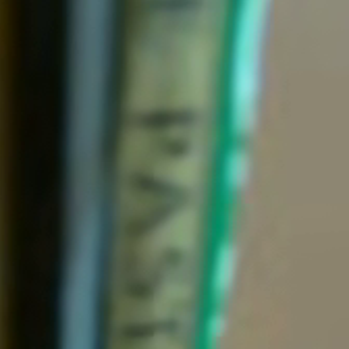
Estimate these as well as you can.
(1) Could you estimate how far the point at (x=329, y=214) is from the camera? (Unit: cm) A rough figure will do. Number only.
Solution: 45
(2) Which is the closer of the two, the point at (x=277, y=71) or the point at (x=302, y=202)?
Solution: point at (x=277, y=71)
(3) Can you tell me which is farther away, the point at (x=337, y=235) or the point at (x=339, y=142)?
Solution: point at (x=337, y=235)
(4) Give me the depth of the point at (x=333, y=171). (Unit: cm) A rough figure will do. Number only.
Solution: 42
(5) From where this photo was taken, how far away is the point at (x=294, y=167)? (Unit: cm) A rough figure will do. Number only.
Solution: 41
